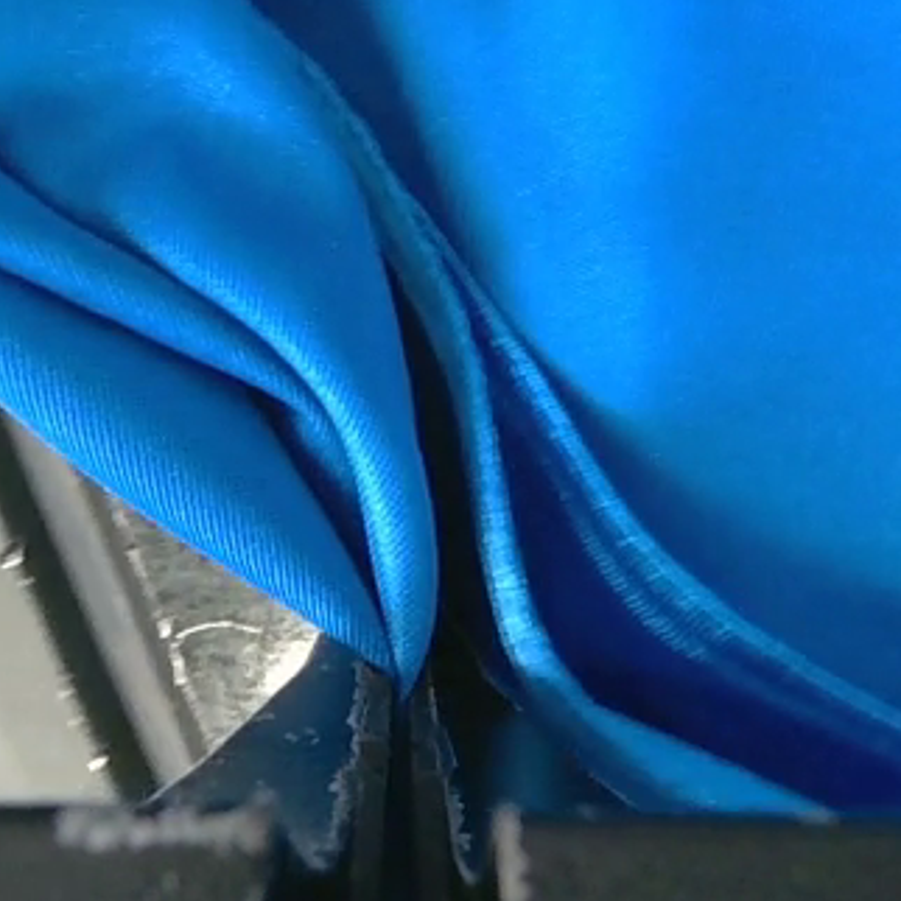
How far does the cloth at pixel x=810, y=152 sit from the gripper fingertips?
Options: 8.0 cm | 11.3 cm | 15.9 cm
8.0 cm
